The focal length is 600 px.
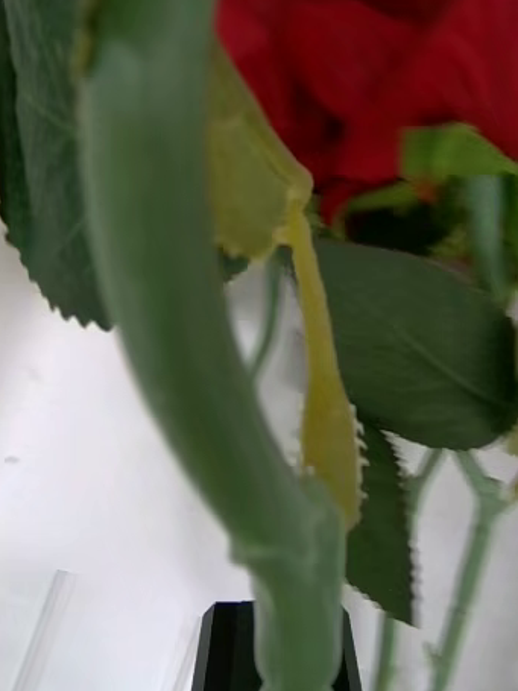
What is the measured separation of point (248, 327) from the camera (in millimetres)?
216

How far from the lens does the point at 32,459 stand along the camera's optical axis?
0.21 m

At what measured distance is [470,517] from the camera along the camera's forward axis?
8.60 inches

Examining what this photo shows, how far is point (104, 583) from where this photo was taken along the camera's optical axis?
209 millimetres

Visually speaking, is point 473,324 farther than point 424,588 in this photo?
No

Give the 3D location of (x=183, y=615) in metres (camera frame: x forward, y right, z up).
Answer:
(0.211, -0.026, -0.094)

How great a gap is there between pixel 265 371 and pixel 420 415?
0.247 feet

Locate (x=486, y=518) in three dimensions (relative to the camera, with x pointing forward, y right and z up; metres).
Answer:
(0.210, 0.080, -0.061)

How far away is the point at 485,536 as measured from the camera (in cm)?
21.8

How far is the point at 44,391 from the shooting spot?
0.21 metres

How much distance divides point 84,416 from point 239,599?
8.4 centimetres

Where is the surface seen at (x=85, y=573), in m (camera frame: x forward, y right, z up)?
(0.209, -0.060, -0.079)

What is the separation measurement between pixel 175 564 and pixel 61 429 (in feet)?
0.20

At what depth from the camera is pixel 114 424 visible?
21.3 centimetres

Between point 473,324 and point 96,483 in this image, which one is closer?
point 473,324

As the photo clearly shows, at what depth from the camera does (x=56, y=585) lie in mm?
209

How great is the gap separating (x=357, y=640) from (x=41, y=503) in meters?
0.12

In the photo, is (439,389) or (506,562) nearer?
(439,389)

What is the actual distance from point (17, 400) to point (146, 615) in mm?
88

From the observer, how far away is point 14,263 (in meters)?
0.21

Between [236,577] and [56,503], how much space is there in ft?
0.22
